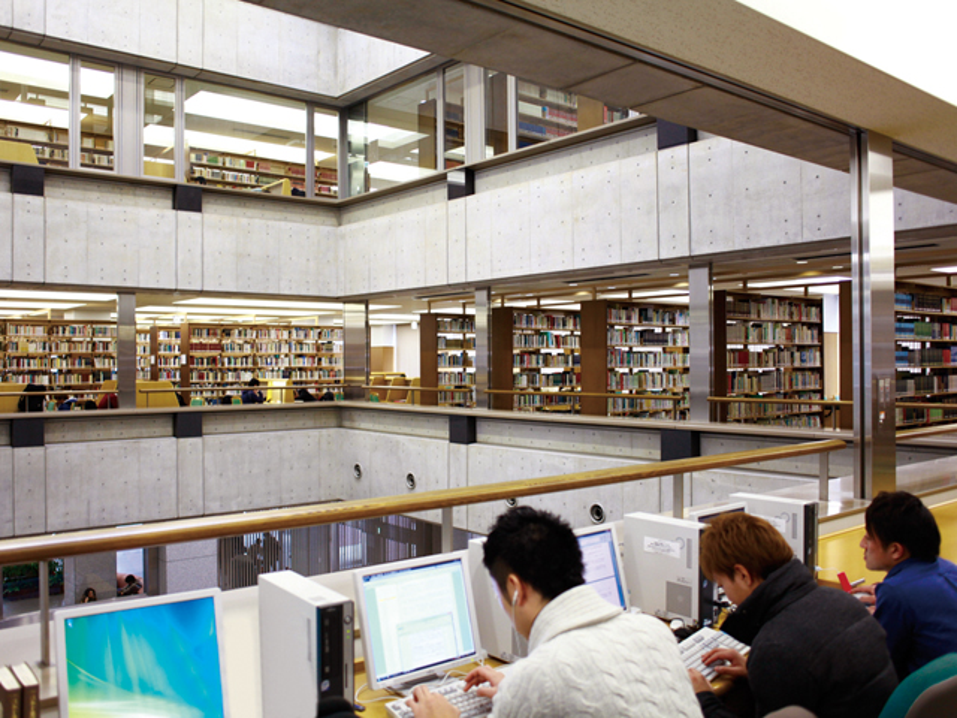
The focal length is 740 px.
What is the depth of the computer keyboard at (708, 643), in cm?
236.7
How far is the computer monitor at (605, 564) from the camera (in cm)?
262.3
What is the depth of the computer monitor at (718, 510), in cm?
293.8
